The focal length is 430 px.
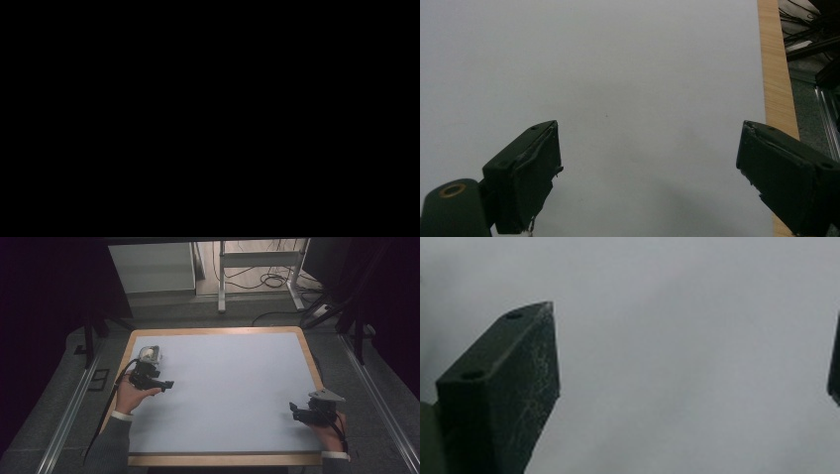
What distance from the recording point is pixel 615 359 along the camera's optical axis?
0.627 feet

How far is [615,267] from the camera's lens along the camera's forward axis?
0.20 meters

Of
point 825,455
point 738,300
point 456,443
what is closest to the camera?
point 456,443

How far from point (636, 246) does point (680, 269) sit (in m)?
0.02

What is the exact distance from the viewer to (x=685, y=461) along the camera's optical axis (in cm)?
17.7

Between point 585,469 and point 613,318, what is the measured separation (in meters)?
0.07

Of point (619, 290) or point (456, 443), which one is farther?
point (619, 290)

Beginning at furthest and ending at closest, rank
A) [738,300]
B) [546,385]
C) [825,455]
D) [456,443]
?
1. [738,300]
2. [825,455]
3. [546,385]
4. [456,443]

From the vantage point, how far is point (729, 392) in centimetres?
18.6

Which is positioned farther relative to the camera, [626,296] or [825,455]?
[626,296]

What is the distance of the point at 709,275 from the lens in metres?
0.20

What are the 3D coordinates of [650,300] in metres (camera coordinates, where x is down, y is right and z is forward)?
(-0.026, 0.010, 0.200)

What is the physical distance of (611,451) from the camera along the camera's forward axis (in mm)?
179

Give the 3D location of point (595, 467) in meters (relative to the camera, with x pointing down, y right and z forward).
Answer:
(0.045, -0.013, 0.177)

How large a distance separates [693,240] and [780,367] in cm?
7.6

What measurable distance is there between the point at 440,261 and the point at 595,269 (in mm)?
72

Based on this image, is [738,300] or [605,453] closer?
[605,453]

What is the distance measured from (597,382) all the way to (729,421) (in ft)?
0.20

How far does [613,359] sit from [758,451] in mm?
74

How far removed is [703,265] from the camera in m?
0.21

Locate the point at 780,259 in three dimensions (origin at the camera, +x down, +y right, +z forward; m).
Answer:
(-0.048, 0.076, 0.208)

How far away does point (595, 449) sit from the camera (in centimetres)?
17.9

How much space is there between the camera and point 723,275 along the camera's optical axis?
204mm
